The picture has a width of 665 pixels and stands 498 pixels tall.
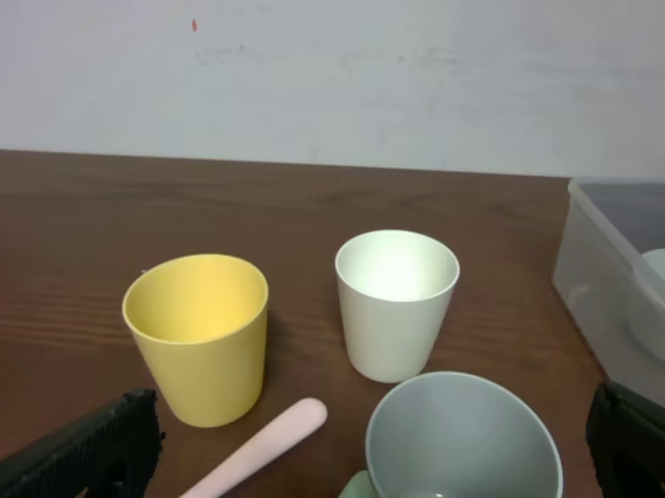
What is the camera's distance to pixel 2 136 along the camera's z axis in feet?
2.039

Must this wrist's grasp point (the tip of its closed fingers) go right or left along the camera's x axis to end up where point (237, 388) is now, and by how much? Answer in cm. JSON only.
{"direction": "left", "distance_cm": 6.0}

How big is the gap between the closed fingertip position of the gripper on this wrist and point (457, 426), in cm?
13.9

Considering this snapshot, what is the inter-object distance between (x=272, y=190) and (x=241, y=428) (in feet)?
1.058

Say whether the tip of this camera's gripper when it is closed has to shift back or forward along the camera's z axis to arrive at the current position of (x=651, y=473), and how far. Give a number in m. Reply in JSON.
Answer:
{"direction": "back", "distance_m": 0.024}

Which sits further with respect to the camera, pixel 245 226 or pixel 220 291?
pixel 245 226

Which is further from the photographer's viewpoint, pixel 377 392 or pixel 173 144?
pixel 173 144

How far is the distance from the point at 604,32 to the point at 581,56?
0.032 metres

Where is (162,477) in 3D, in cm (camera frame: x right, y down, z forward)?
(-9.2, 12.5, 25.1)

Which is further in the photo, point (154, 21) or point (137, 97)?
point (137, 97)

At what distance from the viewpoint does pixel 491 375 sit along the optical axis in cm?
31.0

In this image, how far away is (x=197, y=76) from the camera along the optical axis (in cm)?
55.2

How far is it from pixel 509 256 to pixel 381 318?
231 mm

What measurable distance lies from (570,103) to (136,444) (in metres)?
0.588

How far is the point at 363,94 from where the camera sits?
54.5 cm

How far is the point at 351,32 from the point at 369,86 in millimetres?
63

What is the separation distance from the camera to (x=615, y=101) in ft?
1.706

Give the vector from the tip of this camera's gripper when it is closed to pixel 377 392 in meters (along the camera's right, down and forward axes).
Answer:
(0.024, 0.062, 0.204)

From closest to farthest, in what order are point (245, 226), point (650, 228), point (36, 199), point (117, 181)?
point (650, 228) → point (245, 226) → point (36, 199) → point (117, 181)

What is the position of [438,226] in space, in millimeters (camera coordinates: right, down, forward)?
(115, -25, 478)

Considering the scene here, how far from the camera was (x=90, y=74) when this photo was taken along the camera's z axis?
22.11 inches

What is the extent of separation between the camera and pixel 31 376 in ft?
1.020

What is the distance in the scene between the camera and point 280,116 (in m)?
0.571

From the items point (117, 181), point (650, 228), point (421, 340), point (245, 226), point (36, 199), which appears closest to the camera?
point (421, 340)

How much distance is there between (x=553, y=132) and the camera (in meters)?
0.548

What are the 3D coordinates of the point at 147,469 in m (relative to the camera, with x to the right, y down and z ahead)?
(-0.037, 0.045, 0.093)

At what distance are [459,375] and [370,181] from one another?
392 millimetres
